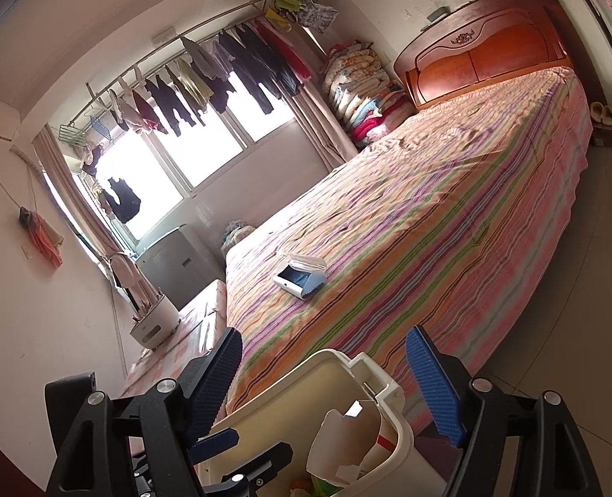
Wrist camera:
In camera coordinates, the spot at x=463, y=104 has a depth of 1169 mm.
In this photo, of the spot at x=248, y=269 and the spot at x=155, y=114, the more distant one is the spot at x=155, y=114.
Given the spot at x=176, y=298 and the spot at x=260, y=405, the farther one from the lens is the spot at x=176, y=298.
